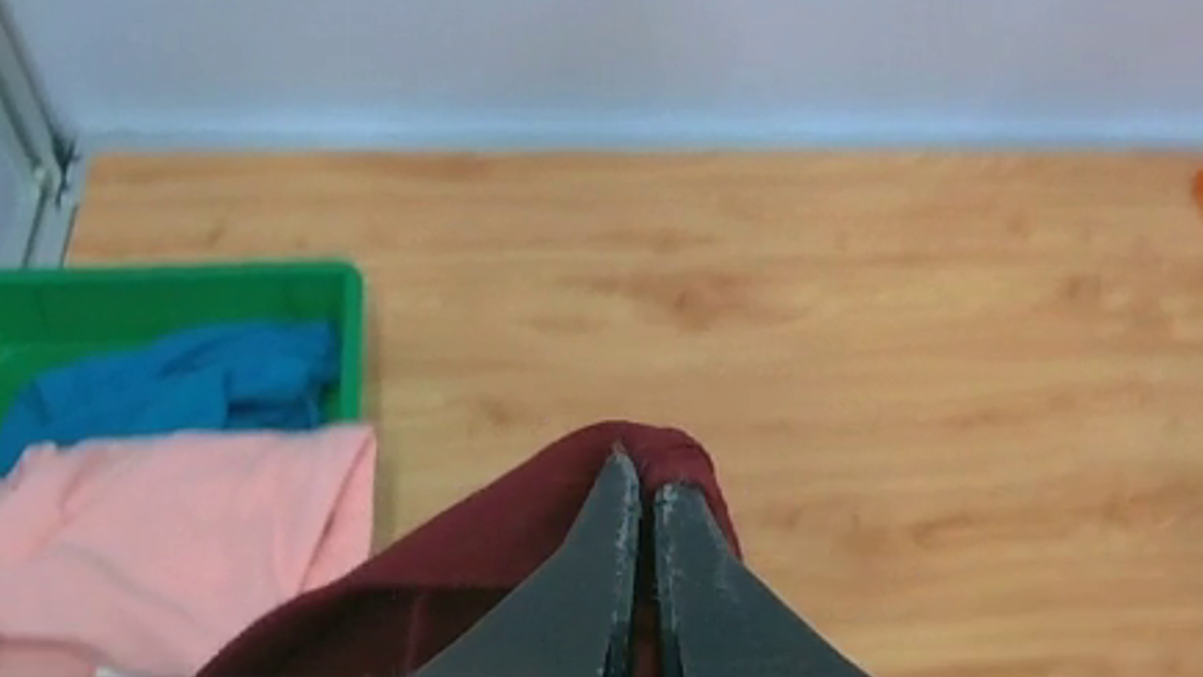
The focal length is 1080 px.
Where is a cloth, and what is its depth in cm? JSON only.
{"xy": [247, 374], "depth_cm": 64.8}
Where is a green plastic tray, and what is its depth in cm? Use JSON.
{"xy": [4, 327], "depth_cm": 66.2}
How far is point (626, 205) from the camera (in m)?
0.823
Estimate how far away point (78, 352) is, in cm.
68.2
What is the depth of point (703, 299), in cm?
78.0
